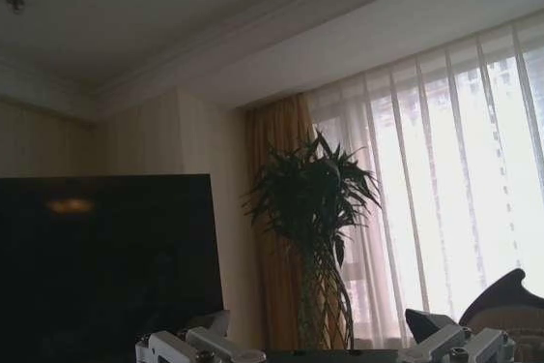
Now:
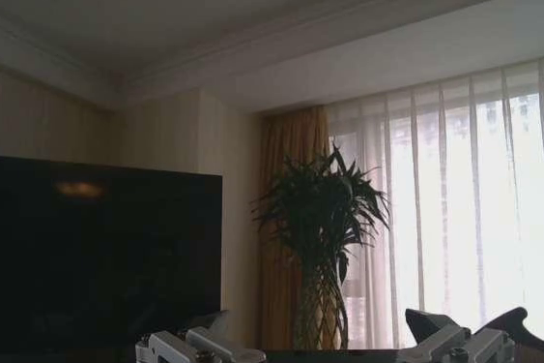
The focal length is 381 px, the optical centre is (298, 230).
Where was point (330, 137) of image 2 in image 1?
[314, 124]
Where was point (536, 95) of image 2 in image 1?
[513, 59]
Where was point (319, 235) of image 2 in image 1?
[312, 221]
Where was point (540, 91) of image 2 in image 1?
[516, 54]
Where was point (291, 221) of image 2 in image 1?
[283, 210]
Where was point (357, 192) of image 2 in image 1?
[346, 174]
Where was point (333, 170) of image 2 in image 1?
[319, 155]
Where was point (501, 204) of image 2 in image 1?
[489, 171]
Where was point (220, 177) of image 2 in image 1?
[208, 176]
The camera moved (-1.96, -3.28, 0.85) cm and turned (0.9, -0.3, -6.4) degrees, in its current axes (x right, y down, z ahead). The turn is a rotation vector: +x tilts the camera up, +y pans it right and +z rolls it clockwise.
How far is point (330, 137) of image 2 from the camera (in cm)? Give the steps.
Same point in image 1: (314, 124)
Lens distortion: small
With the camera's turn undone = (314, 124) rotated by (-0.9, 0.3, 6.4) degrees = (327, 133)
Parallax in y = 133 − 137 = -4 px, too small to triangulate
Estimated depth ≈ 282.2 cm
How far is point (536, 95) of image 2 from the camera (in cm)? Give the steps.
Same point in image 1: (513, 59)
Lens distortion: small
With the camera's turn undone = (513, 59) rotated by (-0.9, 0.3, 6.4) degrees = (532, 91)
Parallax in x = 532 − 536 = -4 px, too small to triangulate
Estimated depth ≈ 225.6 cm
